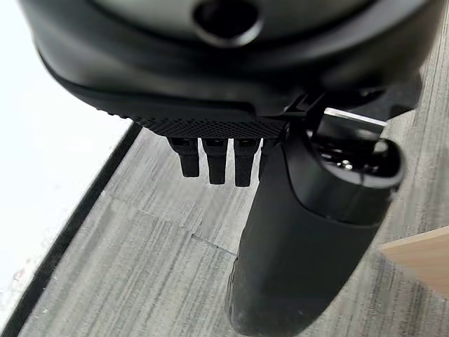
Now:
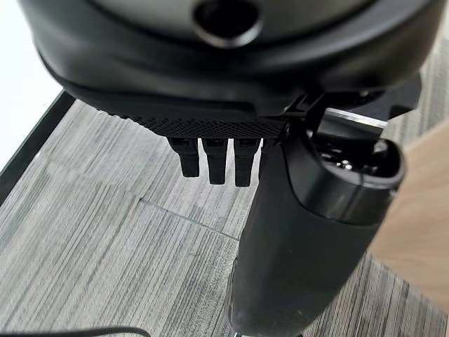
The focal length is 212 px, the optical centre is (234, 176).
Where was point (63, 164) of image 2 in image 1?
[125, 201]
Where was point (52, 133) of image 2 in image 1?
[115, 173]
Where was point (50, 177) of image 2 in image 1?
[113, 214]
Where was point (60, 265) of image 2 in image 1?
[122, 300]
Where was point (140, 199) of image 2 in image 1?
[192, 235]
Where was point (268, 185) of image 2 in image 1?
on the gripper
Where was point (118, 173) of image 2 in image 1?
[171, 209]
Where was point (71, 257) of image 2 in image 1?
[132, 292]
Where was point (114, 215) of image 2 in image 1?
[168, 251]
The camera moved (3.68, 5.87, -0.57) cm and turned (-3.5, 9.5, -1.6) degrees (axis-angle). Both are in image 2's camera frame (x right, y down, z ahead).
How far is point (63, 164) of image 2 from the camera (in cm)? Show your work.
Match in image 1: (125, 201)
Lens distortion: small
Without the rotation = (125, 201) rotated by (3.5, -9.5, 1.6) degrees = (76, 186)
Shift in y = 186 - 164 = 22 px
Pixels from centre = 186 - 176 = 10 px
Depth = (focal length × move down - pixels from centre × move ahead) / shift = (212 × 5.87 - 10 × (-0.57)) / 22 = (1244.44 - (-5.7)) / 22 = 1250.14 / 22 = 56.8 cm
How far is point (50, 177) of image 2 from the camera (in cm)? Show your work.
Match in image 1: (113, 214)
Lens distortion: small
Without the rotation = (113, 214) rotated by (3.5, -9.5, 1.6) degrees = (61, 200)
Shift in y = 200 - 177 = 23 px
Pixels from centre = 200 - 176 = 24 px
Depth = (focal length × move down - pixels from centre × move ahead) / shift = (212 × 5.87 - 24 × (-0.57)) / 23 = (1244.44 - (-13.68)) / 23 = 1258.12 / 23 = 54.7 cm
